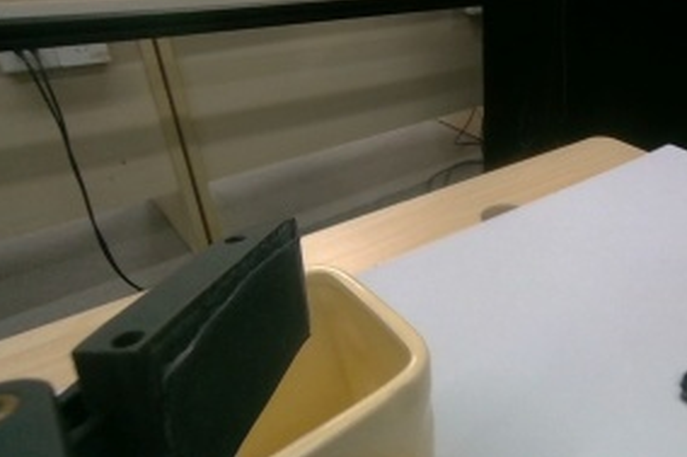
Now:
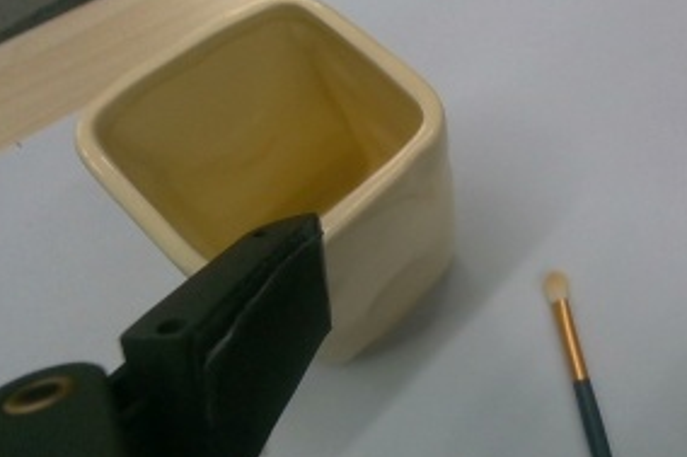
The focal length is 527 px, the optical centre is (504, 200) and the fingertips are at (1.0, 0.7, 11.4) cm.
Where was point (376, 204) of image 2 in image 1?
[350, 436]
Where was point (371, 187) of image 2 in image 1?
[351, 416]
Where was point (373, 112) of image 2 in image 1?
[370, 365]
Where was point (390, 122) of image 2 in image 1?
[383, 371]
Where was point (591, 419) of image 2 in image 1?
out of view
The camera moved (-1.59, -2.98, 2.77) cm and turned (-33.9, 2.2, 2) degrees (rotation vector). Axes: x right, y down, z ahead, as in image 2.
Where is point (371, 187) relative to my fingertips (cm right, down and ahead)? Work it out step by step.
In image 1: (351, 416)
Lens distortion: small
With the camera's turn undone = (351, 416) rotated by (33.9, -2.2, -2) degrees = (340, 98)
Parallax in y = 98 - 187 = -89 px
Pixels from centre = 98 - 200 = -102 px
Depth = (focal length · move down - pixels from centre · move ahead) / parallax = (527 · (-2.98) - (-102) · 2.77) / (-89) = (-1570.46 - (-282.54)) / (-89) = -1287.92 / (-89) = 14.5 cm
Right of the camera = (x - centre x) · depth / focal length = (371 - 504) · 14.5 / 527 = -3.7 cm
Down from the camera = (y - centre y) · depth / focal length = (187 - 200) · 14.5 / 527 = -0.4 cm
From the fingertips = (right, down, depth) - fingertips = (-3.7, -0.4, 14.5) - (1.0, 0.7, 11.4) = (-4.7, -1.1, 3.1) cm
Is that point where the fingertips would close? no
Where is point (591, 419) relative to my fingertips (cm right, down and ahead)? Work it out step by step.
In image 1: out of view, so can't triangulate
Depth ≈ 21.5 cm
Right of the camera = (x - centre x) · depth / focal length = (591 - 504) · 21.5 / 527 = 3.5 cm
Down from the camera = (y - centre y) · depth / focal length = (419 - 200) · 21.5 / 527 = 8.9 cm
From the fingertips = (right, down, depth) - fingertips = (3.5, 8.9, 21.5) - (1.0, 0.7, 11.4) = (2.5, 8.2, 10.1) cm
Is that point where the fingertips would close? no
